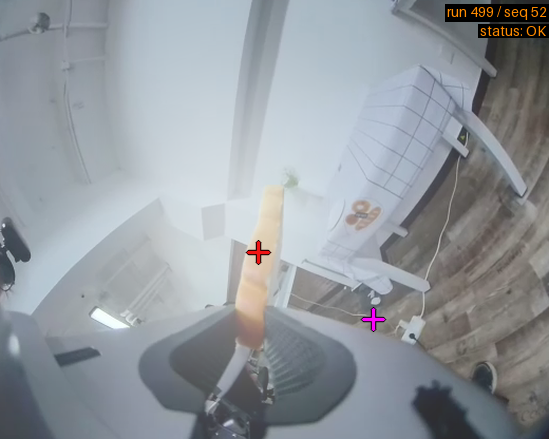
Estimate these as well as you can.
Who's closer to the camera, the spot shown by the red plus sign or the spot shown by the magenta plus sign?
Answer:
The spot shown by the red plus sign
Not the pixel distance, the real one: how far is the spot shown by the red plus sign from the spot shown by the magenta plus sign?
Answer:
148.0 cm
